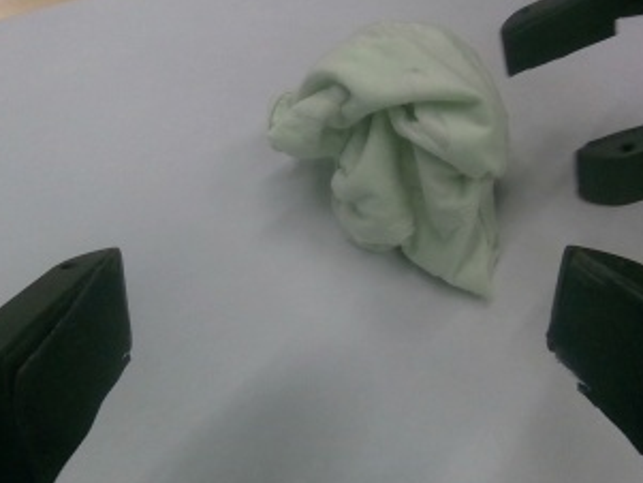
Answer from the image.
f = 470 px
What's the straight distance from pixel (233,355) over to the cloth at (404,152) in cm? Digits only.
8.6

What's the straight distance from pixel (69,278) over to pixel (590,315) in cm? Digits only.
8.6

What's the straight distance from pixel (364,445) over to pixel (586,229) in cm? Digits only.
13.1

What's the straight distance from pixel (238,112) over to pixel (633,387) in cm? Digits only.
20.5

